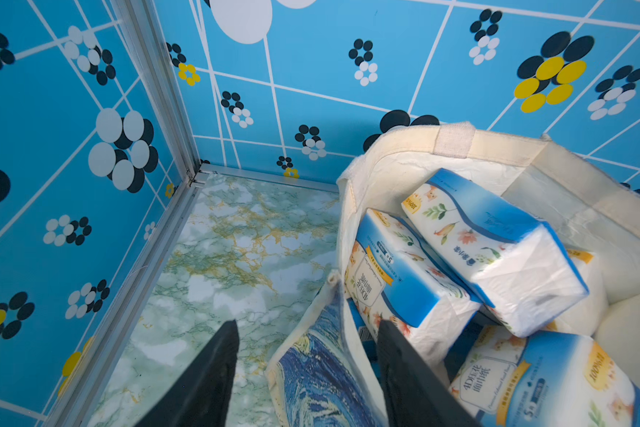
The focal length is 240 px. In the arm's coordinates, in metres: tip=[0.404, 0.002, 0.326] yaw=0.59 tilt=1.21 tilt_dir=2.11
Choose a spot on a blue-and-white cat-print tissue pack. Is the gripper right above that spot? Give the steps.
Blue-and-white cat-print tissue pack: at (503, 249)
Spot straight below the gripper: (276, 401)
Gap right in the picture ~ 0.165 m
Gap up in the picture ~ 0.074 m
Picture right, in the arm's axes = (cos(yaw), sin(yaw)) = (cos(0.59), sin(0.59)) = (0.831, 0.556)
Picture up, in the arm's axes = (-sin(yaw), cos(yaw)) = (-0.556, 0.831)
Move = gap right * picture right + gap up * picture up = 0.165 * (0.831, 0.556) + 0.074 * (-0.556, 0.831) = (0.096, 0.153) m
New position = tip + move = (0.404, 0.002) + (0.096, 0.153) = (0.500, 0.155) m
Distance to move = sqrt(0.096**2 + 0.153**2) = 0.181 m
Lined up (within 0.02 m)? 0.181 >= 0.02, so no
